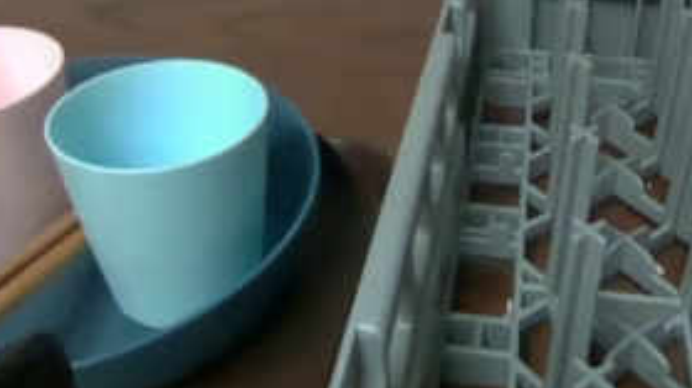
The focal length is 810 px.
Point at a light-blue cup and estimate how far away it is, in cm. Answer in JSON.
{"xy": [159, 127], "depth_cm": 31.4}
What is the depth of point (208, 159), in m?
0.257
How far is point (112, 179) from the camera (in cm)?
25.1
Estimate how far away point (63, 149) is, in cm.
26.7
